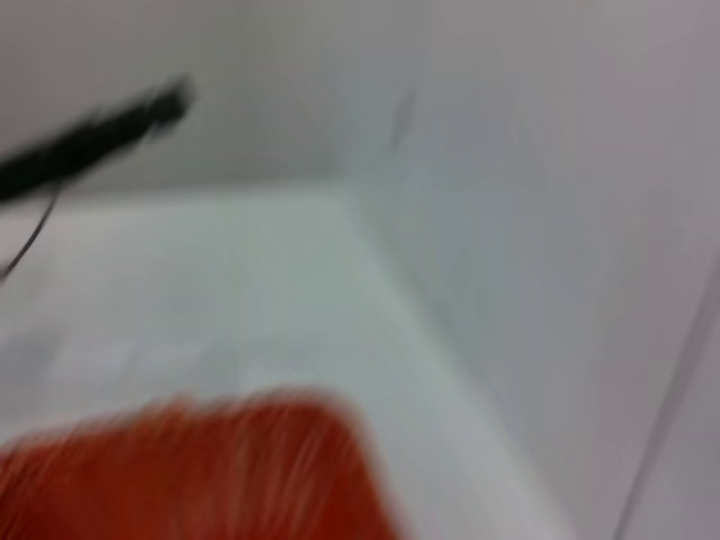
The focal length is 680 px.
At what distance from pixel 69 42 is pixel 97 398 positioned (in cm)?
40.5

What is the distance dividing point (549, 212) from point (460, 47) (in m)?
0.171

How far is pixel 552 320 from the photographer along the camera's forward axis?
47.7 cm

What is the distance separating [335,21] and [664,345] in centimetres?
53.7

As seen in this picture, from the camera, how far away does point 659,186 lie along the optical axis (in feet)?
1.207

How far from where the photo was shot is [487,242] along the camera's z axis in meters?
0.553

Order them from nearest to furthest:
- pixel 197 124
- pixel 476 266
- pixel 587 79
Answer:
pixel 587 79, pixel 476 266, pixel 197 124

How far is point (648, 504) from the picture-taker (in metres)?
0.403

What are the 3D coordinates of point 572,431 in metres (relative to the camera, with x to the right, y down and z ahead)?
(0.139, 0.109, 0.467)

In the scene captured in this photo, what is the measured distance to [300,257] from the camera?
2.287 ft

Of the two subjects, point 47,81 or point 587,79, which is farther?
point 47,81

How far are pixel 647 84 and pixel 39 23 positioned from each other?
601mm

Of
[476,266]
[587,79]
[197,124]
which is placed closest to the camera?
[587,79]

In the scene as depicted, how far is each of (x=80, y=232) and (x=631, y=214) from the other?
0.551m

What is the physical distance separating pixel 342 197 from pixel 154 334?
316 millimetres

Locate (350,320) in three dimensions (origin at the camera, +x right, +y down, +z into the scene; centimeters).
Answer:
(-1.6, 4.4, 61.3)

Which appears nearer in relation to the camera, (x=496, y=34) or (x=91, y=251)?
(x=496, y=34)

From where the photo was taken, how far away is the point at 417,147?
0.661 meters

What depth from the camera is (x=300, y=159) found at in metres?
0.855

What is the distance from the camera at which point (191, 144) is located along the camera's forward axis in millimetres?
801

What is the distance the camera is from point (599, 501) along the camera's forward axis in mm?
438

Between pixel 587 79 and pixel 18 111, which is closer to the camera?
pixel 587 79

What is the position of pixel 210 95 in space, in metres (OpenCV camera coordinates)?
(-0.179, -0.202, 0.782)
